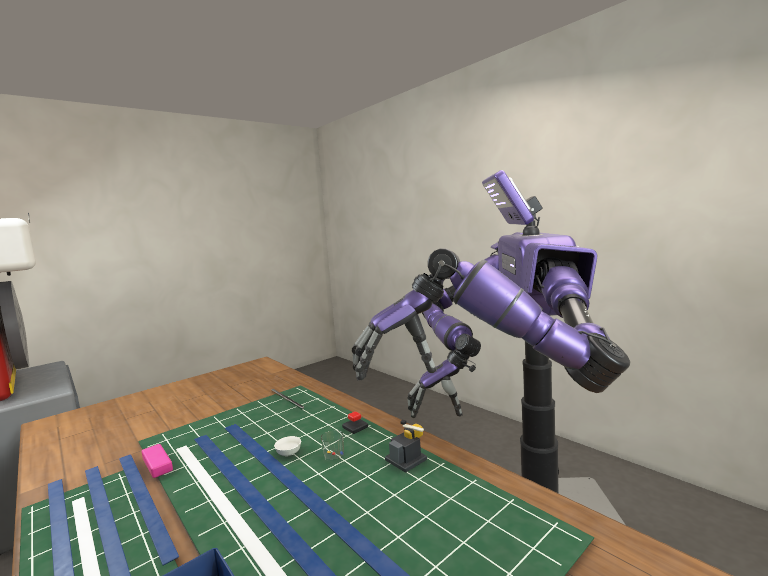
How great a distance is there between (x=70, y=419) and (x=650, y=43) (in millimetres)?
3821

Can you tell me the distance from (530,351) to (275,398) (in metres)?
1.38

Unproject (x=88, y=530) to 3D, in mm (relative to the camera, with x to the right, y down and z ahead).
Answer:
(-966, 793, 1338)

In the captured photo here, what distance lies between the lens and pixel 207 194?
13.666ft

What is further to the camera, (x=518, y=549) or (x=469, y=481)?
(x=469, y=481)

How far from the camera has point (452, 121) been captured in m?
3.40

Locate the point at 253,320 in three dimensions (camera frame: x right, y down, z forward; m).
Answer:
(-1.462, 0.364, 4.588)

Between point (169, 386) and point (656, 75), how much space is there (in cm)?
344.1

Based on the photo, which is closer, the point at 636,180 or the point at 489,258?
the point at 489,258

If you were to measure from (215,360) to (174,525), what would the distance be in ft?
10.46

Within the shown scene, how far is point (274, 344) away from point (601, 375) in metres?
4.21

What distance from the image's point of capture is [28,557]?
1244 mm

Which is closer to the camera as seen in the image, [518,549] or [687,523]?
[518,549]

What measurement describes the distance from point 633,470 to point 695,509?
0.39 m

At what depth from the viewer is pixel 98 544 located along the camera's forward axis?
4.192ft

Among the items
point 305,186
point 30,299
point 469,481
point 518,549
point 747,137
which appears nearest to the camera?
point 518,549

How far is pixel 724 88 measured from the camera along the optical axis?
82.47 inches

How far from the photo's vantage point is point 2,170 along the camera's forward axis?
124.87 inches

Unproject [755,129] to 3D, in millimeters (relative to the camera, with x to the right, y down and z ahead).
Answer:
(1843, -786, 2031)

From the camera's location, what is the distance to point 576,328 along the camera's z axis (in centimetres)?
112.6

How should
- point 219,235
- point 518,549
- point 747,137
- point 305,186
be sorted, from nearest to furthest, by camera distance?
point 518,549
point 747,137
point 219,235
point 305,186

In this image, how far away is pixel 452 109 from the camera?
11.106 feet

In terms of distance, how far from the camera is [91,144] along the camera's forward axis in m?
3.52
